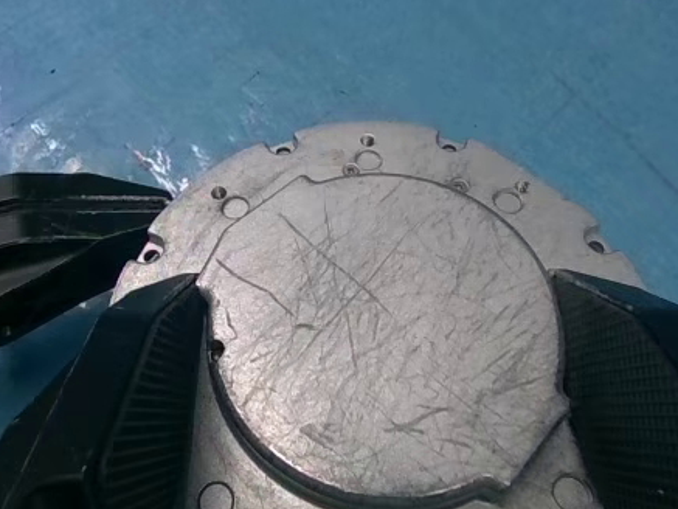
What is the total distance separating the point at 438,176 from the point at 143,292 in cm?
5.6

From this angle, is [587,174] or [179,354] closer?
[179,354]

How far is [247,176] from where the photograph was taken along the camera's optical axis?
11.4cm

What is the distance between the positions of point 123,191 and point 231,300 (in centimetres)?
4.9

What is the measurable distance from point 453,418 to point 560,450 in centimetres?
1.6

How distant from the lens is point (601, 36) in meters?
0.187

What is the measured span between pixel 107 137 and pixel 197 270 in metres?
0.090

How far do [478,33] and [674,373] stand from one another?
0.466 ft

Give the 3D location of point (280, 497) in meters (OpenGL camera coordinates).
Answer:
(-0.008, -0.033, -0.085)

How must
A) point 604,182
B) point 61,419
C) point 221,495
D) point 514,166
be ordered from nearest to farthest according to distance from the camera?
point 61,419, point 221,495, point 514,166, point 604,182

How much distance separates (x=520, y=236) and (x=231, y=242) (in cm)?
4.9

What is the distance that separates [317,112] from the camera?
177 millimetres

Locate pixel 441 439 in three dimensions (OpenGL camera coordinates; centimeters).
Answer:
(1.4, -2.6, -8.7)

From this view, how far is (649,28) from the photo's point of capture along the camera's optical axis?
0.189m

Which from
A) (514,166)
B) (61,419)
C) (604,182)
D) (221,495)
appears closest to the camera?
(61,419)

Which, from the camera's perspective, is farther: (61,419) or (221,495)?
(221,495)

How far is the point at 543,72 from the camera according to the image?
18.2cm

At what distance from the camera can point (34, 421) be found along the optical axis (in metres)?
0.065

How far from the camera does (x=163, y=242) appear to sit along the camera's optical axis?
0.350ft

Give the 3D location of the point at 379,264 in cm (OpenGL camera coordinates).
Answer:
(0.7, -0.2, -10.0)

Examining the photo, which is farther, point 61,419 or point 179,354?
point 179,354

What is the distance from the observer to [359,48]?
0.611 feet

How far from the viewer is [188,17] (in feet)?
0.626
